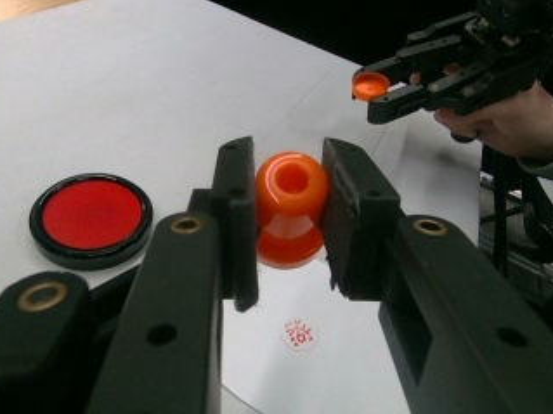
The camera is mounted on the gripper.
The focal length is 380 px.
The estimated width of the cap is 0.03 meters.
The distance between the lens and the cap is 0.28 meters.
